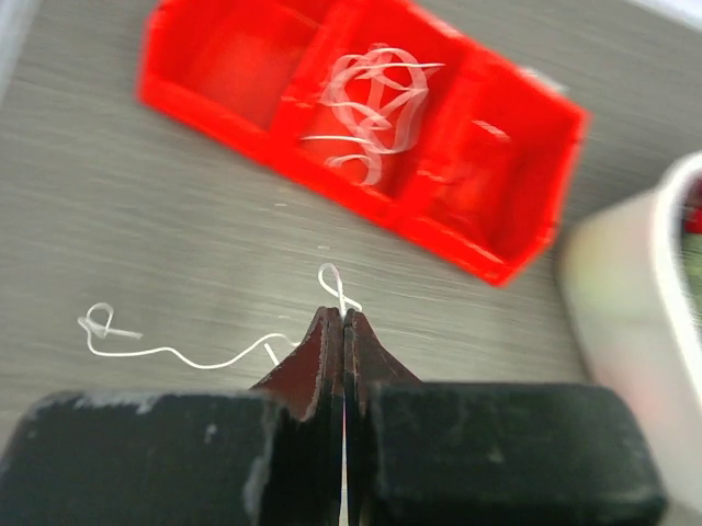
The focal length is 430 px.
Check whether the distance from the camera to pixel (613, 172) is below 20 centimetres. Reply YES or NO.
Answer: NO
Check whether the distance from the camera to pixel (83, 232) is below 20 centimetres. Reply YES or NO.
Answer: NO
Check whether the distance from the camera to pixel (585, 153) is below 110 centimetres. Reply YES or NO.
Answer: YES
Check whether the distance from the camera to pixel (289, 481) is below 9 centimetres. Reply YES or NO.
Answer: YES
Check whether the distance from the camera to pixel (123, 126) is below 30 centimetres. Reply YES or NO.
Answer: NO
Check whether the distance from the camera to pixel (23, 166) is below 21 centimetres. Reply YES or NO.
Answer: NO
